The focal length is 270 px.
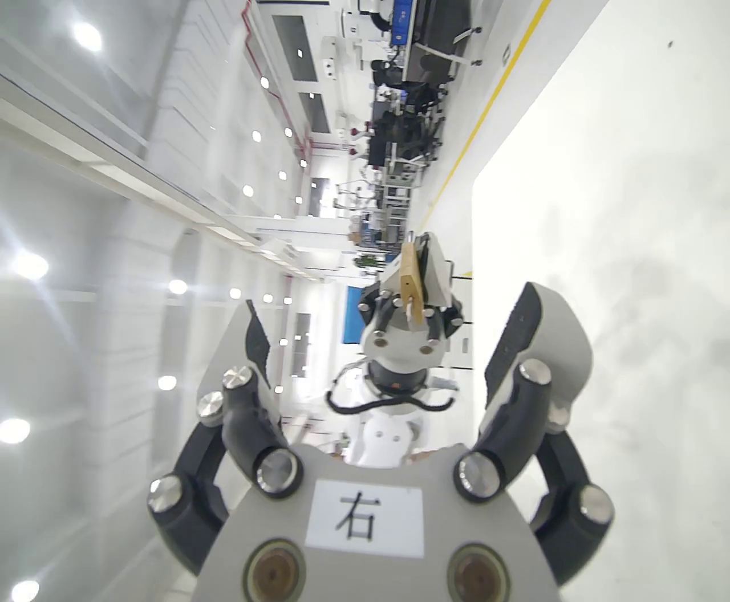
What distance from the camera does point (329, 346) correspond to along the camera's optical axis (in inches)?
250.82

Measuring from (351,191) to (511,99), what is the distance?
4590 millimetres

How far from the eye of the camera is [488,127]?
2.384 m

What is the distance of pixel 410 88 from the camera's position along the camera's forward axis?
3.965 m

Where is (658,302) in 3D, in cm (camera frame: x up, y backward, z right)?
(-1.3, -18.8, 20.9)

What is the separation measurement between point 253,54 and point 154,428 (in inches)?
248.24

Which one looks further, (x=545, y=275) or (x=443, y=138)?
(x=443, y=138)

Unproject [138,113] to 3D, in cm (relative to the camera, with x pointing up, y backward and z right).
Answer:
(205.7, -303.7, -279.3)

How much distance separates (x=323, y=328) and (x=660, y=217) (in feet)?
21.352

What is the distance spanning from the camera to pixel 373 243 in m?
6.215

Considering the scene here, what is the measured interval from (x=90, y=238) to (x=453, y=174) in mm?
4171

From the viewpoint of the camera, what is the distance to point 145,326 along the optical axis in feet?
10.683

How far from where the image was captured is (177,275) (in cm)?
373.1

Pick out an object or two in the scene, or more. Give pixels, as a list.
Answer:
- brass lock (411, 276)
- key (412, 311)

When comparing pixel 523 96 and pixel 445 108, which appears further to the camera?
pixel 445 108

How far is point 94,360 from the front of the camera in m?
2.687

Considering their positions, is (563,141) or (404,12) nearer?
(563,141)

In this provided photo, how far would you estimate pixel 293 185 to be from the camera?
6.532 meters
